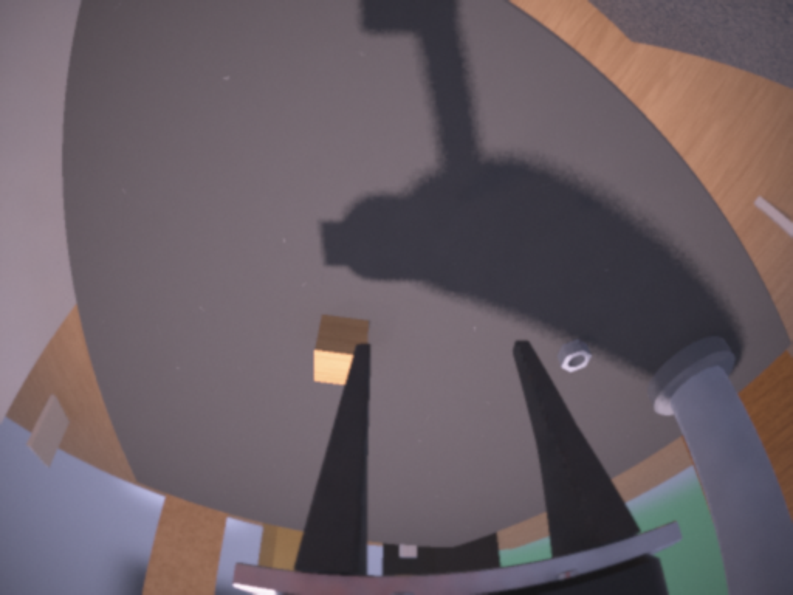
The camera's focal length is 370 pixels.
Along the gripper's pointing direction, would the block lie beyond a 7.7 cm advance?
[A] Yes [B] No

[B]

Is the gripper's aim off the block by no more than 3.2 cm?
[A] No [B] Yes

[A]

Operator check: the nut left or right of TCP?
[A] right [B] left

[A]

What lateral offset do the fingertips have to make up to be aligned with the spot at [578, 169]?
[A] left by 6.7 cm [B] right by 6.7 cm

[B]

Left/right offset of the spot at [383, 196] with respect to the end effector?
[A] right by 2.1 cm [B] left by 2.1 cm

[B]

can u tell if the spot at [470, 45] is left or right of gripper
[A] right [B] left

[A]

